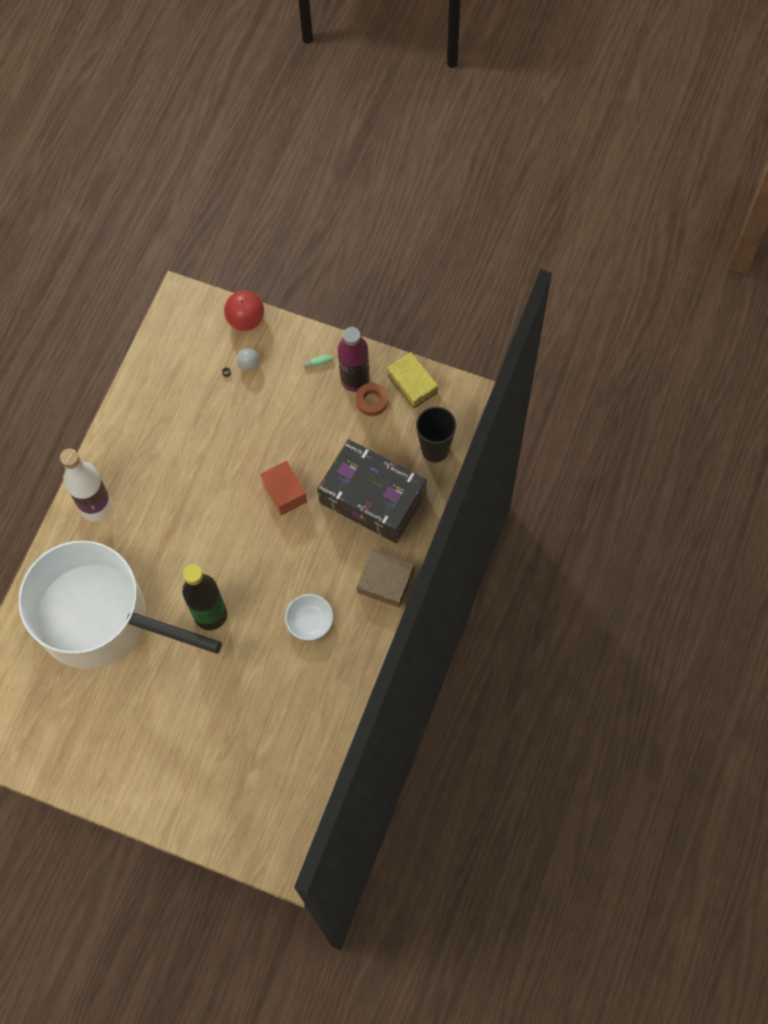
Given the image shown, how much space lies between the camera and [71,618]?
2600 millimetres

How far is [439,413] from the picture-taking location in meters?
2.63

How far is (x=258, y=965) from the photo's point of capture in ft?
9.80

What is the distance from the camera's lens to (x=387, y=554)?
2.60 m

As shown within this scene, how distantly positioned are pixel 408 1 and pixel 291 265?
83.5 cm

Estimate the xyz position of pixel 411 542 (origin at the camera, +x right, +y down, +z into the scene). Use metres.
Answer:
(0.049, 0.055, 2.644)

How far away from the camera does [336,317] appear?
11.519 ft

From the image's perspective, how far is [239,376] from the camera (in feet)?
9.08

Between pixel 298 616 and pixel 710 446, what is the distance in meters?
1.24

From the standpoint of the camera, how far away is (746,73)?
373.9 centimetres

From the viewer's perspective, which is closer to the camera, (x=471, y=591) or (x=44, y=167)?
(x=471, y=591)

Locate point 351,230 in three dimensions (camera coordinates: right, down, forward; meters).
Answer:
(-0.079, -0.688, 3.595)

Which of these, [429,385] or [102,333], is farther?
[102,333]

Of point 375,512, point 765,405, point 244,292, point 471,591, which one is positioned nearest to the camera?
point 375,512

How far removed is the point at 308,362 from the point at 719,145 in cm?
147.3

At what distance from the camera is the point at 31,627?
2.53 metres

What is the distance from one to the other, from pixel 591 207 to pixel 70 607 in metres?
1.72

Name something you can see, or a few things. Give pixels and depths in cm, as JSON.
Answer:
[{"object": "bowl", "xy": [308, 617], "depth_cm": 259.3}, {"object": "box", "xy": [372, 491], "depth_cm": 260.1}]
